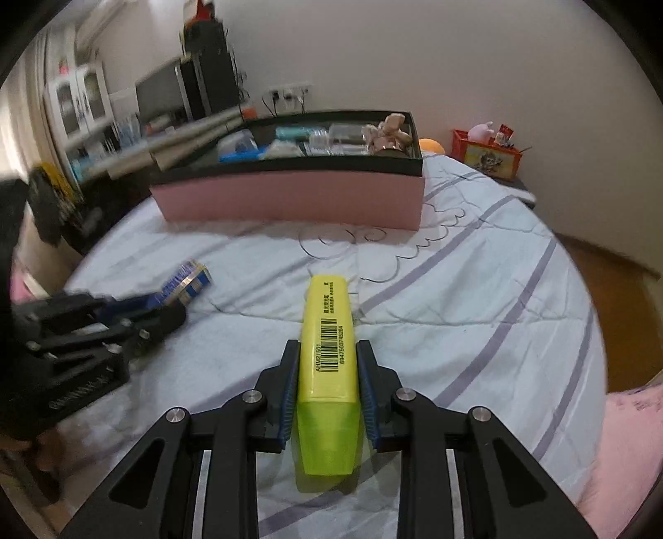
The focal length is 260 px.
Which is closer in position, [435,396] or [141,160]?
[435,396]

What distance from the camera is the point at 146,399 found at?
0.358 feet

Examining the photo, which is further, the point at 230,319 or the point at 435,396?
the point at 230,319

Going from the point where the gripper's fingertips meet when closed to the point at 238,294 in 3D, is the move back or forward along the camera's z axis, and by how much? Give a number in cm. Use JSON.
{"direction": "forward", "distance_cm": 3.1}

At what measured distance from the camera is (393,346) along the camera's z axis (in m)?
0.123

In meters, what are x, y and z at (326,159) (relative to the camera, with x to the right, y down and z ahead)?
(0.000, -0.089, 0.168)

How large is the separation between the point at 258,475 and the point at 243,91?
5.262ft

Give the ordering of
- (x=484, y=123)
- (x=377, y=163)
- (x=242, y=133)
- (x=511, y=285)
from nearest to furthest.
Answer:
(x=511, y=285) → (x=377, y=163) → (x=242, y=133) → (x=484, y=123)

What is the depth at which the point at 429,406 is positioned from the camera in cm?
6.9

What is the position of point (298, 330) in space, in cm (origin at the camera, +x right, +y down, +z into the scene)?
(-1.5, 2.5, 13.7)

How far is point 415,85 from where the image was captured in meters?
0.897

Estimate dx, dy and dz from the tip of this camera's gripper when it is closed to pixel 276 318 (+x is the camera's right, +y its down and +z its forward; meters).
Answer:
(-0.029, -0.017, 0.015)

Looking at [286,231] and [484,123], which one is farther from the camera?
[484,123]

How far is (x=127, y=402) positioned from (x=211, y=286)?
101 millimetres

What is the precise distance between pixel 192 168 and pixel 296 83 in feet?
4.102

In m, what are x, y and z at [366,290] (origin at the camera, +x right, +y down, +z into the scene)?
(0.024, 0.003, 0.151)

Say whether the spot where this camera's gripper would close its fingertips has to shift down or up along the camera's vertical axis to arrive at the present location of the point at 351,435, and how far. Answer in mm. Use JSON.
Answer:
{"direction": "down", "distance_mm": 20}

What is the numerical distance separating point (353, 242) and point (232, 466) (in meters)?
0.161

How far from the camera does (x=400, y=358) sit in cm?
11.8

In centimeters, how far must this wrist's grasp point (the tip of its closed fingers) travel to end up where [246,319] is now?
5.4

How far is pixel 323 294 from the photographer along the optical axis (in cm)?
13.1

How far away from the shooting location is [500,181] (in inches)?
35.33

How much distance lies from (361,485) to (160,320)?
0.452 feet

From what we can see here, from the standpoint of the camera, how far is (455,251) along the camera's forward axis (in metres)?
0.165

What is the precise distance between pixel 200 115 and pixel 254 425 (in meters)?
1.365

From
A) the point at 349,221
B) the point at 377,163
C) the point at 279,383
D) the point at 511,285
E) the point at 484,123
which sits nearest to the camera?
the point at 279,383

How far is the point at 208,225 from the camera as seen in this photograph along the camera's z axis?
227 mm
